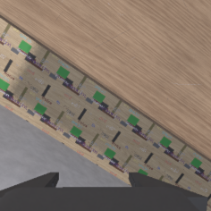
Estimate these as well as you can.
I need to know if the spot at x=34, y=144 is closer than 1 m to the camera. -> Yes
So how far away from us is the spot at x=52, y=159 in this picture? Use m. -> 0.709
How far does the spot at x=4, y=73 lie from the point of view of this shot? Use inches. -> 37.3
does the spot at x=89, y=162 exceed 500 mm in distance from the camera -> Yes
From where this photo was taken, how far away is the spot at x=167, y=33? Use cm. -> 18.4
